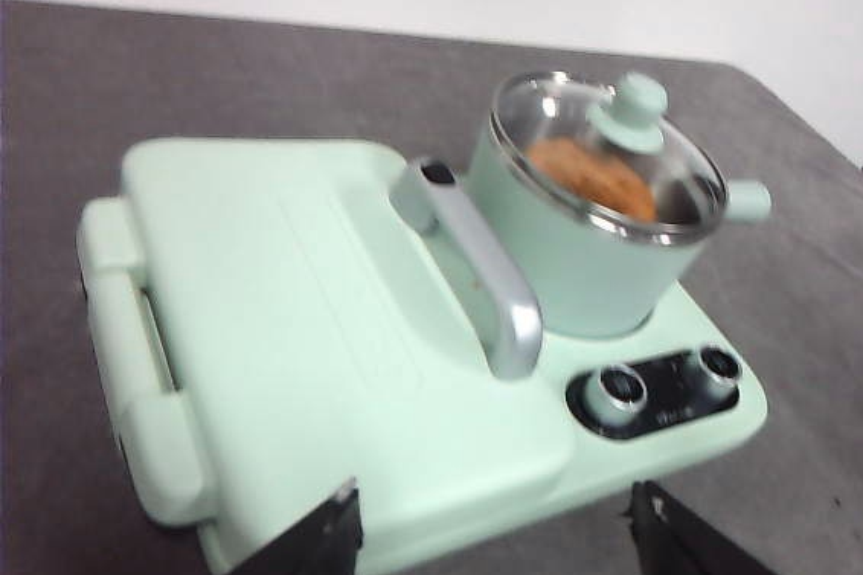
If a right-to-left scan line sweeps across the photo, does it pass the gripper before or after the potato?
After.
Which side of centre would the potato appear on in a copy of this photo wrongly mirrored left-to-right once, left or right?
Left.
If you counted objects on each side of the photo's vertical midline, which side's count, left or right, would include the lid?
Right.
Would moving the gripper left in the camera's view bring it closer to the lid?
No.
